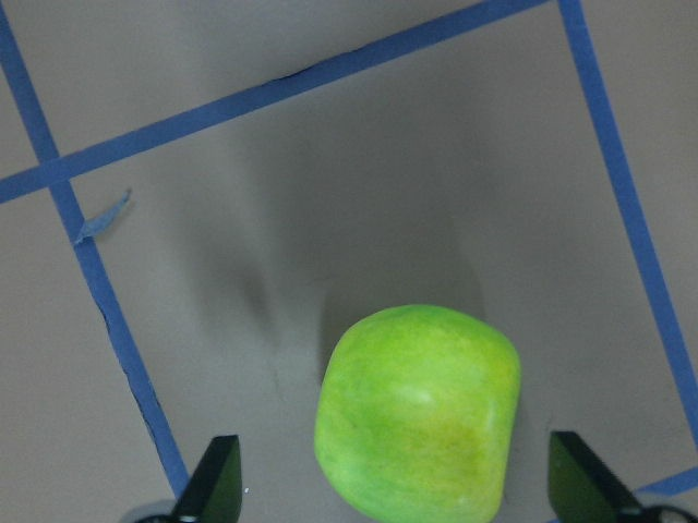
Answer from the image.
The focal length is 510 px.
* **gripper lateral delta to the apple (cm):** right 1.2
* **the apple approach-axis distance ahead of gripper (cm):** 1.8
